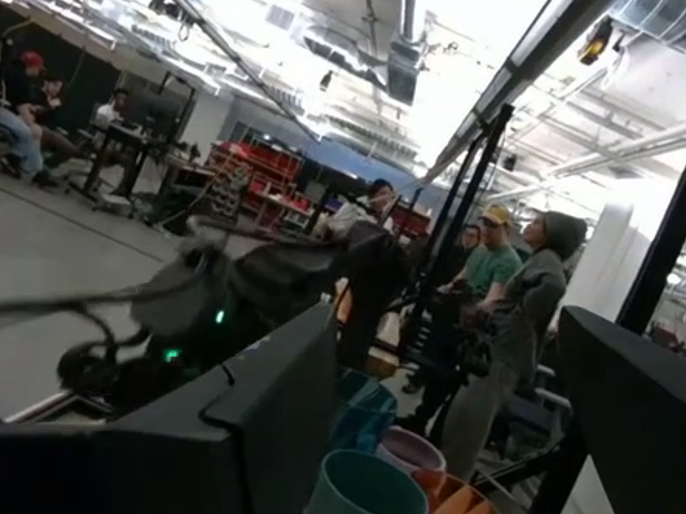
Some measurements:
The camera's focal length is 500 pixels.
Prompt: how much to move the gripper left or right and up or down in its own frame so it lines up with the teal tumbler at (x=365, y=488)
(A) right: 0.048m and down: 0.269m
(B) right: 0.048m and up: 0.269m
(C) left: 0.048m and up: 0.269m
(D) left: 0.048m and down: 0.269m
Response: D

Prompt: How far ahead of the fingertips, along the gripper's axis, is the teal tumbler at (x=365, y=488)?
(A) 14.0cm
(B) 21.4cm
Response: B

